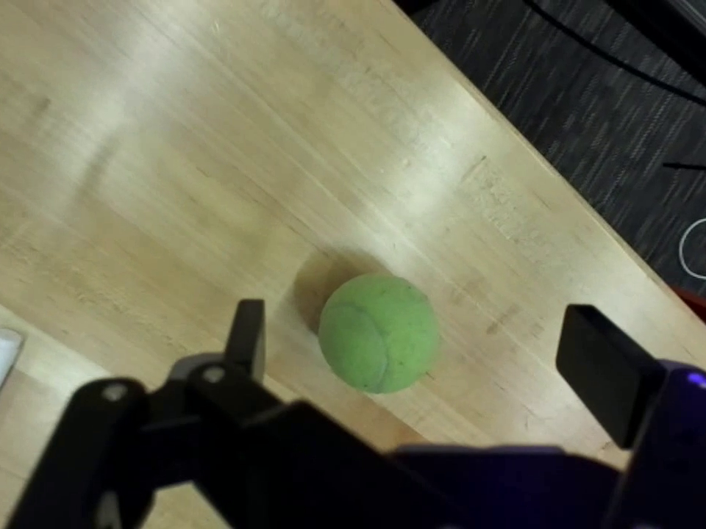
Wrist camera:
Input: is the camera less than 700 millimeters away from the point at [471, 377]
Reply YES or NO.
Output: YES.
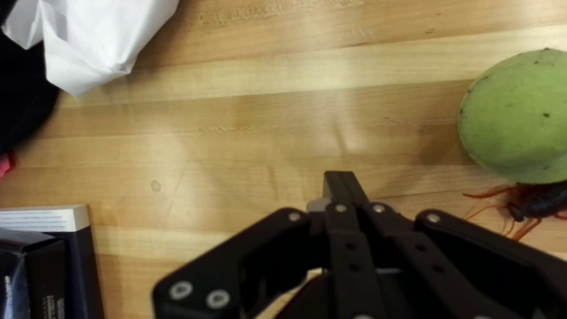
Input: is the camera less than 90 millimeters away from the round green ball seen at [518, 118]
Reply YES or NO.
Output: NO.
